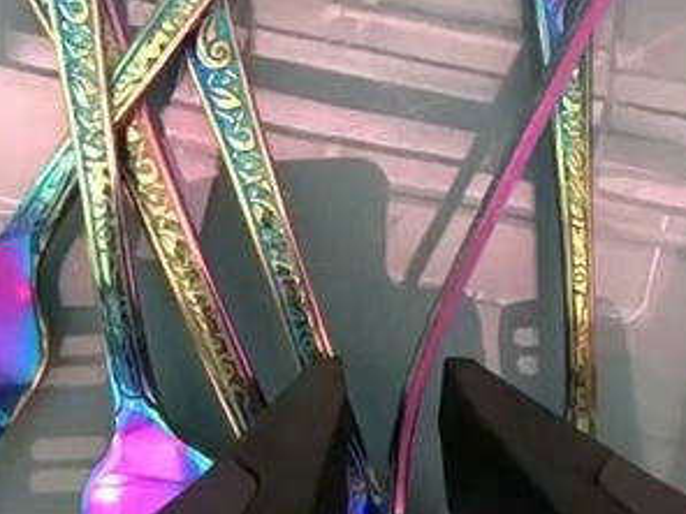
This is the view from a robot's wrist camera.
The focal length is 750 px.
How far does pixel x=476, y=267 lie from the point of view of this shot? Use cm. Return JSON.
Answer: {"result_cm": 12.0}
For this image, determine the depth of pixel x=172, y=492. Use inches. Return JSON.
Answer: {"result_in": 4.1}
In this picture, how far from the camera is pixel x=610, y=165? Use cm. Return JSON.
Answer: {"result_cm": 12.1}
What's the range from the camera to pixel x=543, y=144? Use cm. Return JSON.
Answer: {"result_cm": 12.1}
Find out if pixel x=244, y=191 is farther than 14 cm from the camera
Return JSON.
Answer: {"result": false}
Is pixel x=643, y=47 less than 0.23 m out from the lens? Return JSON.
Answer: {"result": true}
